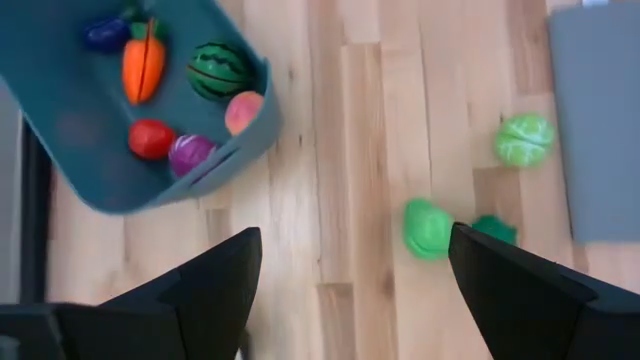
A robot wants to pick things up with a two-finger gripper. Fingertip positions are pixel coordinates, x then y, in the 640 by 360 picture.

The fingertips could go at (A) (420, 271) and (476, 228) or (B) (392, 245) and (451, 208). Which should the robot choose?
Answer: B

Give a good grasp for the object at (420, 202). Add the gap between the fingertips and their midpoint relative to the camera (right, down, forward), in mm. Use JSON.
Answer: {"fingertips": [[393, 218], [448, 233]], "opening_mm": 57, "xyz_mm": [99, 43, 328]}

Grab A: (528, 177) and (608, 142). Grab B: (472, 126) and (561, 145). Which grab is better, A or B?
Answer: B

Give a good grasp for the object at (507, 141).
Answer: [[499, 113], [530, 176]]

